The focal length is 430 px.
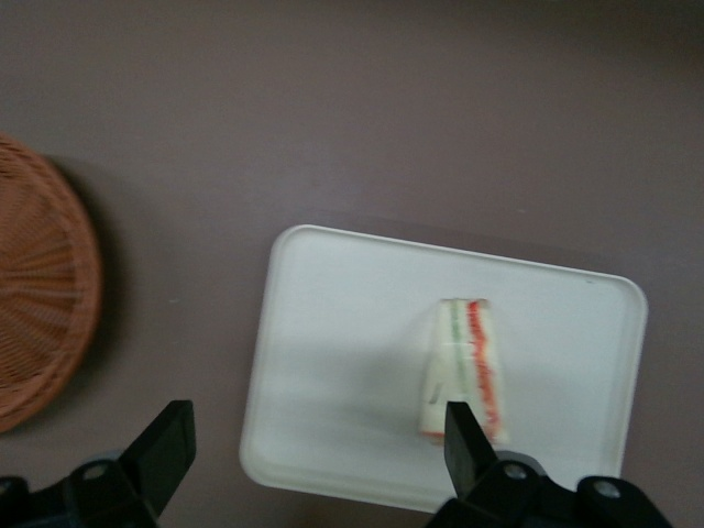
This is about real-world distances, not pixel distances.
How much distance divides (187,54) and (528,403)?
19.74 inches

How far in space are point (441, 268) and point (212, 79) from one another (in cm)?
30.6

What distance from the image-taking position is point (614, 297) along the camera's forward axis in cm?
43.4

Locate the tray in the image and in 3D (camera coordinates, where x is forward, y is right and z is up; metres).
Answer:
[331,364], at (0.433, -0.024, -0.096)

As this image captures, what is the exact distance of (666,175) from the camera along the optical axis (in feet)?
1.433

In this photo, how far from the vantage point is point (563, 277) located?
0.434 m

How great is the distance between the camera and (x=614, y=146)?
17.22 inches

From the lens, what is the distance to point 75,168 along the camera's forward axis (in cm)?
43.7

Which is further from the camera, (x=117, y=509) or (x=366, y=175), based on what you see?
(x=366, y=175)

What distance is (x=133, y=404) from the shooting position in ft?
1.424

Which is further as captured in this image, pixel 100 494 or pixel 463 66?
pixel 463 66

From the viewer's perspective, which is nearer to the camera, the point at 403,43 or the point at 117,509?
the point at 117,509

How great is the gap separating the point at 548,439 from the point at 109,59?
596mm

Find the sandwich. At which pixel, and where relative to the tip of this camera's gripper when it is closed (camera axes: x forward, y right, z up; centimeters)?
[468, 373], offset (26.7, 12.6, -5.3)

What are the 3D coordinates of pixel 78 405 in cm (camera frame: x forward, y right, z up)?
(43.3, -28.3, -13.9)

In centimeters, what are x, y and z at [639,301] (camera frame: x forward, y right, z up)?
(43.3, 29.1, -3.3)

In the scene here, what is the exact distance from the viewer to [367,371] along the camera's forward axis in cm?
43.3

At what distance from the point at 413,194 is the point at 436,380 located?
0.191 meters

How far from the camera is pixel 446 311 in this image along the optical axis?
43.3 cm
